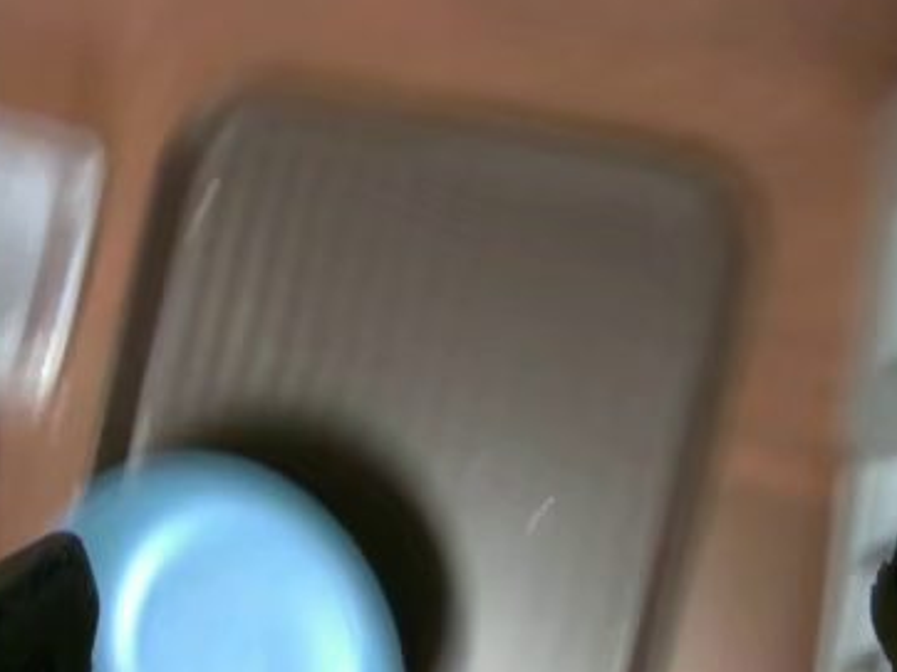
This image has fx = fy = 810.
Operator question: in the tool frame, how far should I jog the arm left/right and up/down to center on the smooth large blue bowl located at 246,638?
left: 11.6 cm / down: 25.0 cm

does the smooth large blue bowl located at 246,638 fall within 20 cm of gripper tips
nope

